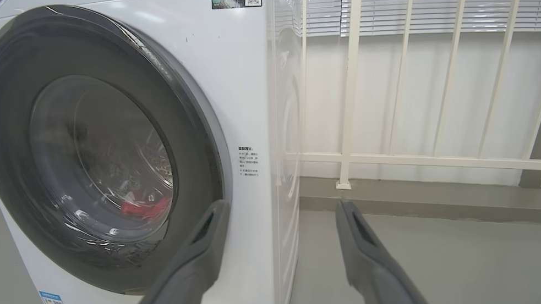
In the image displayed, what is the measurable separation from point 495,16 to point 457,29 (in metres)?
0.158

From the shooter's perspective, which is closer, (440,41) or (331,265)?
(331,265)

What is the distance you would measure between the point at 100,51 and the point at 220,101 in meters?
0.177

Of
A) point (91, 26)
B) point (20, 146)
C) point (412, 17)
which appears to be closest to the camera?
point (91, 26)

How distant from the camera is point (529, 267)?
0.765 meters

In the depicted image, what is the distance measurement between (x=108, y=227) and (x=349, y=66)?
0.962 meters

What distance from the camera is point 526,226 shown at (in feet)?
3.146

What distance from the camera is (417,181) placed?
123.2 centimetres

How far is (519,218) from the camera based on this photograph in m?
1.006

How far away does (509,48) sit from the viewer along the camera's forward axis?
104.8cm

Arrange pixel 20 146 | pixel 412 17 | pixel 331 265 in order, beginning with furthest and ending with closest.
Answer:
pixel 412 17
pixel 331 265
pixel 20 146

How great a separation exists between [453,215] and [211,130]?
1090mm

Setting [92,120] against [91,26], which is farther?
[92,120]

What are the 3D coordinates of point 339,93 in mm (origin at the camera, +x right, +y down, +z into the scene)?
(293, -247, 1153)

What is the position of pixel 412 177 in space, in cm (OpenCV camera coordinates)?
(65.8, 11.8, 123.8)

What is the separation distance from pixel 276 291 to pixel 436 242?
71.6cm

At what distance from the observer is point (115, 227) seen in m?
0.535

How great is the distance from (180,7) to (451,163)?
1.155 meters

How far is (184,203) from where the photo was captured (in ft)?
1.388

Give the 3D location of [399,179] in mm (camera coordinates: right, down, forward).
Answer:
(604, 130, 1254)

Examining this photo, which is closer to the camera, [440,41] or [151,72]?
[151,72]

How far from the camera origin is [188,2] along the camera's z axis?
0.361 meters

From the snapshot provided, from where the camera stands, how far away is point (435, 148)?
3.778 feet
